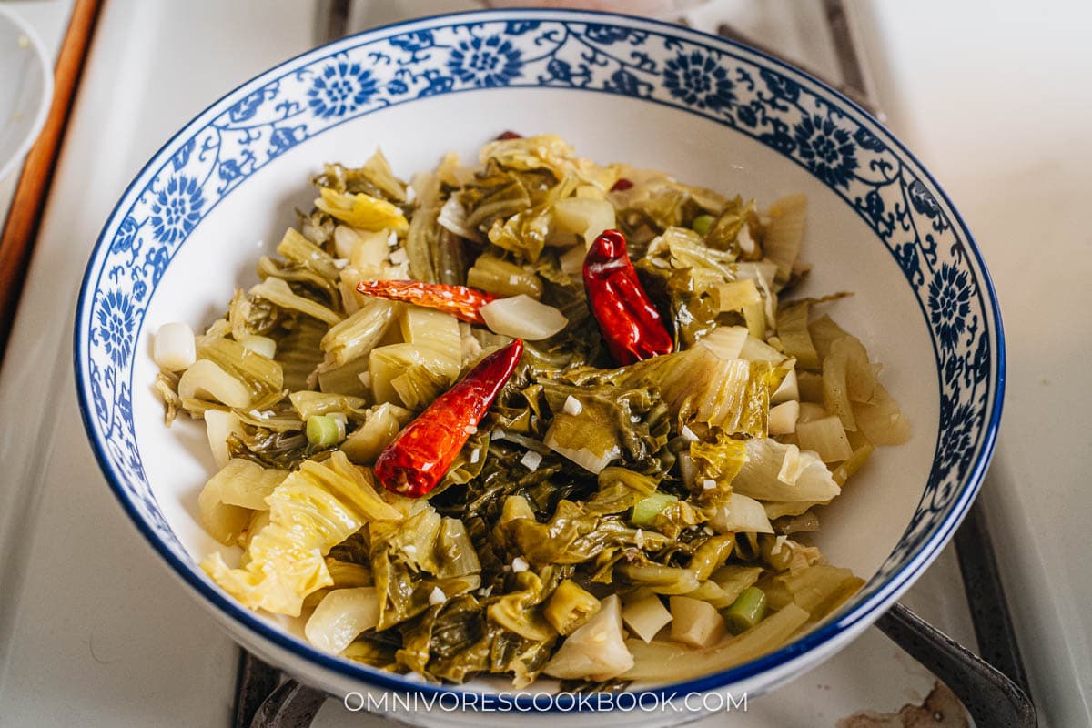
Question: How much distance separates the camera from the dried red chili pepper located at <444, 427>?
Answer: approx. 33.2 centimetres

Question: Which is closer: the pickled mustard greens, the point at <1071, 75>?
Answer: the pickled mustard greens

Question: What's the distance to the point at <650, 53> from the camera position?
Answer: approx. 41.0 centimetres

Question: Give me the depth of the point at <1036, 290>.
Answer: approx. 42.7 centimetres

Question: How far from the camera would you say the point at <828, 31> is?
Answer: approx. 50.9 centimetres

